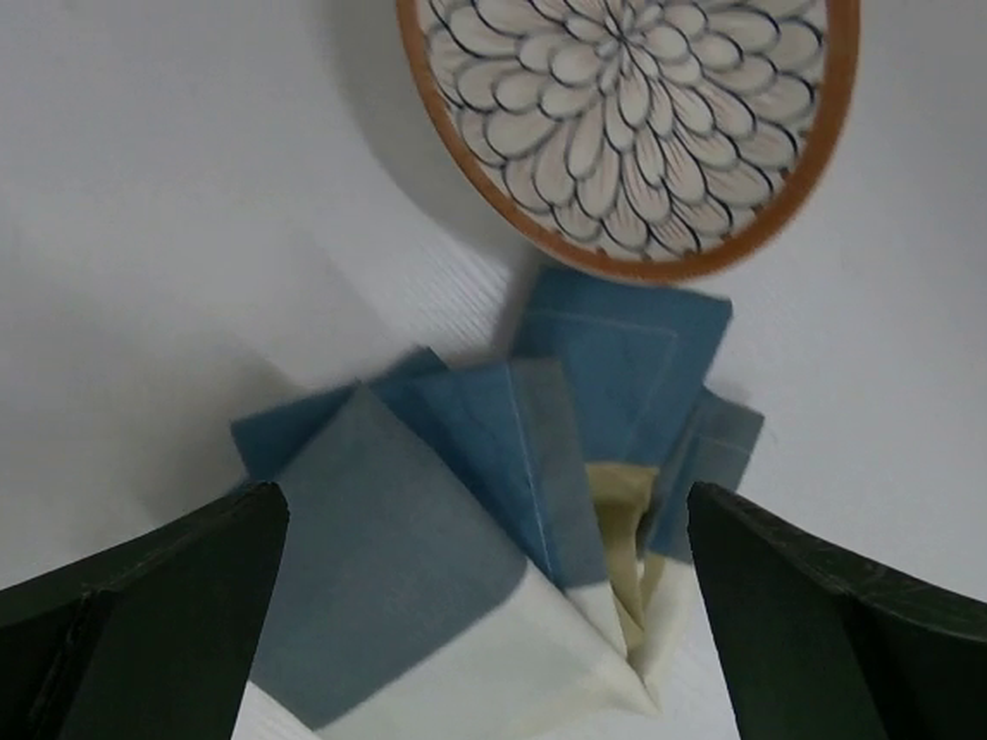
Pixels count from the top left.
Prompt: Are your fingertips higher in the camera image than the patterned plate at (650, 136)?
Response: No.

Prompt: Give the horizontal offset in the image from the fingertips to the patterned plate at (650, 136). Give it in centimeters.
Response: Right: 6.7 centimetres.

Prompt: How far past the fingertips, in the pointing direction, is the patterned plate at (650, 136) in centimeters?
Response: 19.7 centimetres.

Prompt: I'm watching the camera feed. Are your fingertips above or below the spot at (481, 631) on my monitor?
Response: Above.

